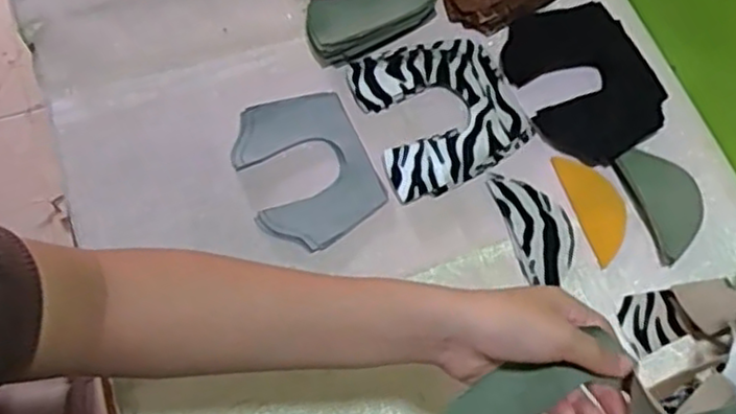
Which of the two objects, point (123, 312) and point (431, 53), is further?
point (431, 53)

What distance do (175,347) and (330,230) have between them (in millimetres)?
276

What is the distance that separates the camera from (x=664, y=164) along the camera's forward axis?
26.60 inches

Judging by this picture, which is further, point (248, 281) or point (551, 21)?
point (551, 21)

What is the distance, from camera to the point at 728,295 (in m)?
0.604

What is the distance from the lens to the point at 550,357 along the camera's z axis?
419 mm

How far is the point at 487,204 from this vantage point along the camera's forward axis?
0.670 meters

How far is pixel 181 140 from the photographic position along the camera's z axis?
69.3cm

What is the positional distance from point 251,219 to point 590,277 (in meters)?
0.305

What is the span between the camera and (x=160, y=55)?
732 millimetres

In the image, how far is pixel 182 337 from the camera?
393 millimetres

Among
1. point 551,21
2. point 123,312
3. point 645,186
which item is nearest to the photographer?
point 123,312

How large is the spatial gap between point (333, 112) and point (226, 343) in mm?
348

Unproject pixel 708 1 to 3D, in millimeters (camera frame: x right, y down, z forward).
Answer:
(318, -191, 681)

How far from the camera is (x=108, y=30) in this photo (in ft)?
2.425

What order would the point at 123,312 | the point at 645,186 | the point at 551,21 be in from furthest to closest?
the point at 551,21
the point at 645,186
the point at 123,312

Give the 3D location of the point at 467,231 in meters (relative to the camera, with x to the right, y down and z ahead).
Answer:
(0.090, 0.022, 0.664)

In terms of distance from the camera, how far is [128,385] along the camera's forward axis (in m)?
0.596

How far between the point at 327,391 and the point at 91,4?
455 millimetres

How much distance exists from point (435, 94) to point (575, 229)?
0.183 meters

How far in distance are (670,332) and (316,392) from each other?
0.305 metres

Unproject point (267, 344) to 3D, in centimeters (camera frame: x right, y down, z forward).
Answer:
(-5.5, 7.6, 40.7)
